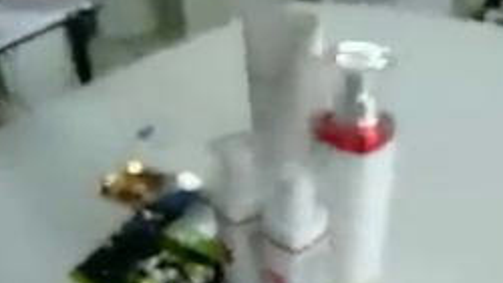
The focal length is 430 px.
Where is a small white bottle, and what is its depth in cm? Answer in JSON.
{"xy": [294, 219], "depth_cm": 20.9}
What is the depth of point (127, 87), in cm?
67.8
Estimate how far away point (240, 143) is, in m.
0.234
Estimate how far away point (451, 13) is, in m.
2.197
